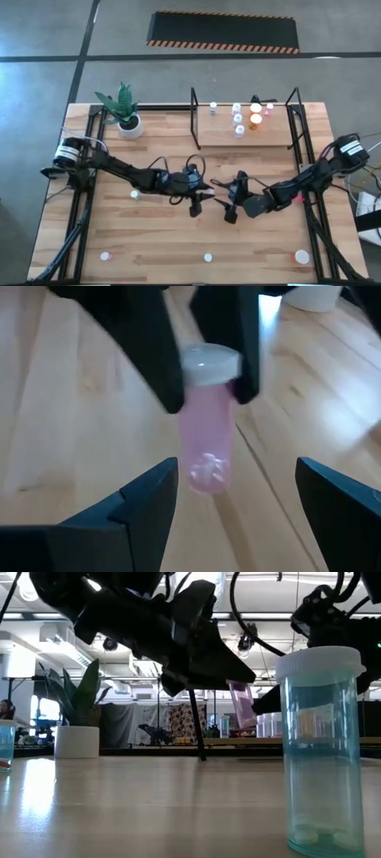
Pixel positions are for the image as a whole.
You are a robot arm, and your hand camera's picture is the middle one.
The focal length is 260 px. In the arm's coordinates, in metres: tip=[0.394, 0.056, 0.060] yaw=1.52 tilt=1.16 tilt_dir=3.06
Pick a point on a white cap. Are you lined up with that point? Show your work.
White cap: pixel (211, 365)
Spot straight below the gripper: (228, 542)
Error right in the image ≈ -0.016 m
Error up in the image ≈ 0.007 m
Image right, in the arm's axes = (cos(yaw), sin(yaw)) = (cos(1.52), sin(1.52)) = (0.051, 0.999)
Image up, in the arm's axes = (-sin(yaw), cos(yaw)) = (-0.999, 0.051)
Move = error right · image right + error up · image up = -0.016 · (0.051, 0.999) + 0.007 · (-0.999, 0.051) = (-0.008, -0.016) m
Goal = tip + move = (0.394, 0.056) + (-0.008, -0.016) = (0.386, 0.040) m
Length of the move = √((-0.008)² + (-0.016)²) = 0.018 m
Lined up (within 0.02 m)? 0.018 < 0.02, so yes
